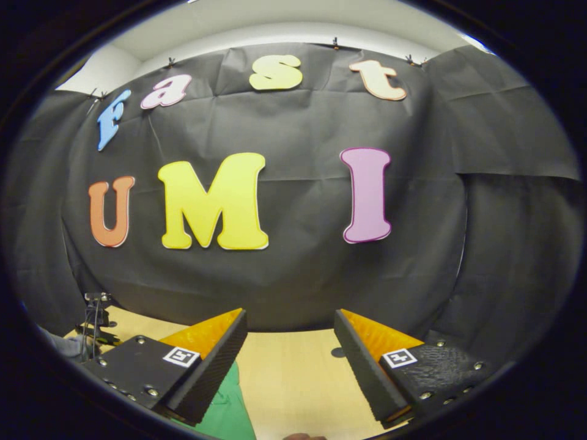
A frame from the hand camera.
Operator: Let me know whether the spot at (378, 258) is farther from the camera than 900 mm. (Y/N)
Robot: N
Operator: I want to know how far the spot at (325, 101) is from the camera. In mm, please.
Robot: roughly 571 mm
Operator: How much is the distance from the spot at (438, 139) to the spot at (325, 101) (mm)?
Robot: roughly 469 mm
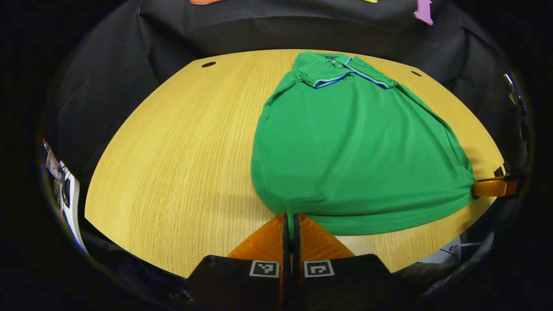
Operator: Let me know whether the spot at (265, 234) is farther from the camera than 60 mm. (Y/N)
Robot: Y
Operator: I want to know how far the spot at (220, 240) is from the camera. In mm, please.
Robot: roughly 131 mm
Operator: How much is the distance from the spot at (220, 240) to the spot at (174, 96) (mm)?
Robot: roughly 374 mm
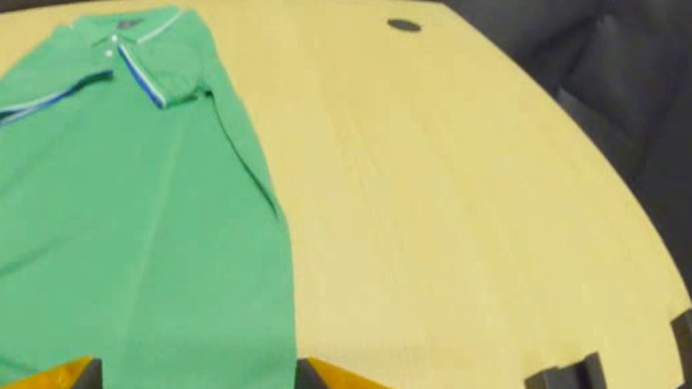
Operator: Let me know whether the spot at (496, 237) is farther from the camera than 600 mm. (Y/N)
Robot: N
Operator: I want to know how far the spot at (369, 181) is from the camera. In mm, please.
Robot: roughly 348 mm
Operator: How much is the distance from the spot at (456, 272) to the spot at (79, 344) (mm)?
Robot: roughly 250 mm
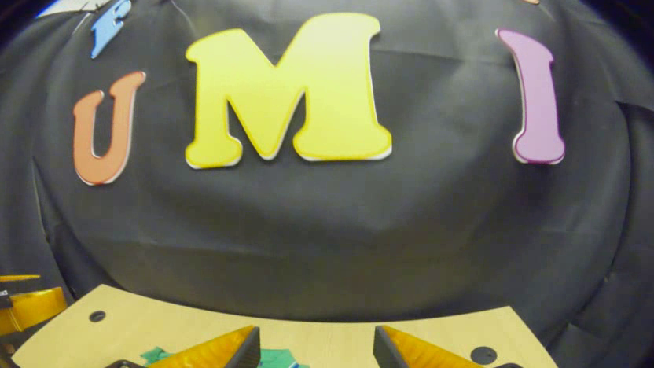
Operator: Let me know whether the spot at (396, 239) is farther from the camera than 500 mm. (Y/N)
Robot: N
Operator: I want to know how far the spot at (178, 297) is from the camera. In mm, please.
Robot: roughly 448 mm
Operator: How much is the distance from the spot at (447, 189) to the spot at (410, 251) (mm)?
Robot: roughly 134 mm
